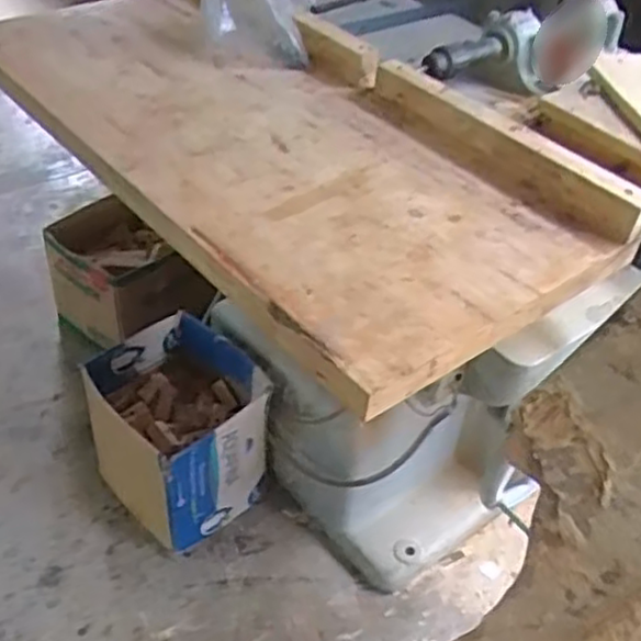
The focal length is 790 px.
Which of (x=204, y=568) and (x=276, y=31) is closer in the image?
(x=276, y=31)

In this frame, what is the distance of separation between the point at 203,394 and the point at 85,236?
1.947ft

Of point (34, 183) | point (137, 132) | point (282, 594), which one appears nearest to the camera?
point (137, 132)

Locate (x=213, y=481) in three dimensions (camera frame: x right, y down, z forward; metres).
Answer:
(-0.193, 0.290, 1.409)

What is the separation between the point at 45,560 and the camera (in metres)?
1.442

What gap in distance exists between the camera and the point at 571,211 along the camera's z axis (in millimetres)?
973

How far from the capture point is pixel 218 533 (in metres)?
1.505

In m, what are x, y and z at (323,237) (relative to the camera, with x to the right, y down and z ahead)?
(0.003, -0.095, 0.902)

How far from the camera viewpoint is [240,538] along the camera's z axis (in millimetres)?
1532

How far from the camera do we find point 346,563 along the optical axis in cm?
150.6

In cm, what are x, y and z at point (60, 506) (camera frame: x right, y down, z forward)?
(-51.2, 36.7, 153.6)

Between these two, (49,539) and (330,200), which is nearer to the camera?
(330,200)

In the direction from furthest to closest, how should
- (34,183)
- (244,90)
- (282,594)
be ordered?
(34,183), (282,594), (244,90)

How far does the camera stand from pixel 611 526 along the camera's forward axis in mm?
330

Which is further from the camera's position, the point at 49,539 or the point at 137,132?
the point at 49,539

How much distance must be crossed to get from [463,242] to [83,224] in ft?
3.953

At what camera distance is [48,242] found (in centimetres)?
174.7

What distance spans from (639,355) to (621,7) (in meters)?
1.245

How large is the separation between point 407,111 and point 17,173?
165.5 centimetres

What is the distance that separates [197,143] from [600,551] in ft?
2.772

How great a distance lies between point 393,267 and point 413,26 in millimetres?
924

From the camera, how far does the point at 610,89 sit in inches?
46.13

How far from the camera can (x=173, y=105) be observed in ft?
3.725
